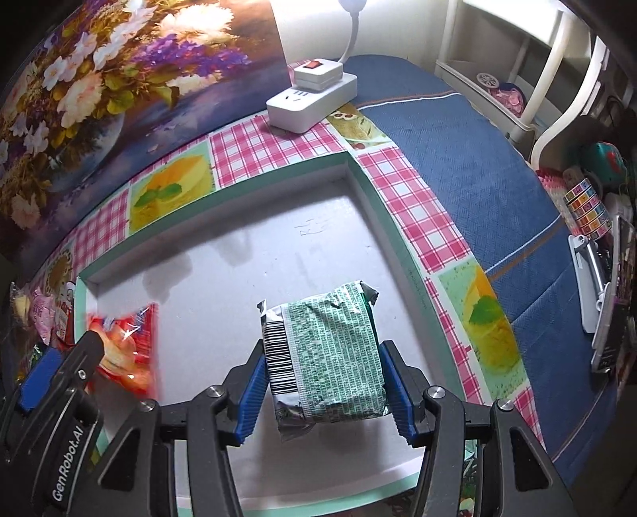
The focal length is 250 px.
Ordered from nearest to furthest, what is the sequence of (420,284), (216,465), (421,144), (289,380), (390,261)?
(216,465)
(289,380)
(420,284)
(390,261)
(421,144)

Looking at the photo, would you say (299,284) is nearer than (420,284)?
No

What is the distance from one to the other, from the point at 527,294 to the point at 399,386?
0.555 ft

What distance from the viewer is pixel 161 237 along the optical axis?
175mm

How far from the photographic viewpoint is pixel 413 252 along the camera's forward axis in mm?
174

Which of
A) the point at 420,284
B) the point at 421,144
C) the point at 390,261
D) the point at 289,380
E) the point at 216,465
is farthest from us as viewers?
the point at 421,144

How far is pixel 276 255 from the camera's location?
0.580ft

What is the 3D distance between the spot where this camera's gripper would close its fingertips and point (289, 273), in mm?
64

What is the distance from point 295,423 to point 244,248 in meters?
0.132

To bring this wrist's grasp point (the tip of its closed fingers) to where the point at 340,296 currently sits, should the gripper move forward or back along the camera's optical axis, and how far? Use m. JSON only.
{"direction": "back", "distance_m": 0.020}

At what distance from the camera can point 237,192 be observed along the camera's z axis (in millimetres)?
170

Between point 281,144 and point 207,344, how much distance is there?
0.641ft

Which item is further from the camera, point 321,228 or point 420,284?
point 321,228

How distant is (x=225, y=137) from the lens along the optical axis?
228mm

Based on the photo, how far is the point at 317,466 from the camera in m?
0.131

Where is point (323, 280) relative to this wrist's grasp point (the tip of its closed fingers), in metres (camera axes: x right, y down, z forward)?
(0.000, -0.036, 0.040)

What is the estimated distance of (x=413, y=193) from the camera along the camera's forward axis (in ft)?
0.623

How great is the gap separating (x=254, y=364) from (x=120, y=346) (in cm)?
12.9

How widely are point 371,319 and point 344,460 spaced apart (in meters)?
0.108

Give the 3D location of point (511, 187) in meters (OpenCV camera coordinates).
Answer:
(0.201, -0.099, 0.189)

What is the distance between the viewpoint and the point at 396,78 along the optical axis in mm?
256

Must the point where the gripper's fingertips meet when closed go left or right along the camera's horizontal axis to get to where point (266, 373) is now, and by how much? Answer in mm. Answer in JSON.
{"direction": "left", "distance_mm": 26}

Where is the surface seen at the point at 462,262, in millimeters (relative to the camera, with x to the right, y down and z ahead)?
(109, -14, 169)

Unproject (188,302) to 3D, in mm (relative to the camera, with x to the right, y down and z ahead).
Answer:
(-104, 17, 170)

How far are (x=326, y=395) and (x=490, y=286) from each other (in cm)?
15.4

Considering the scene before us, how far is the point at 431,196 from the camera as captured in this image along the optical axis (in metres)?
0.188

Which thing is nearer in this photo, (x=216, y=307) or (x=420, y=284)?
(x=420, y=284)
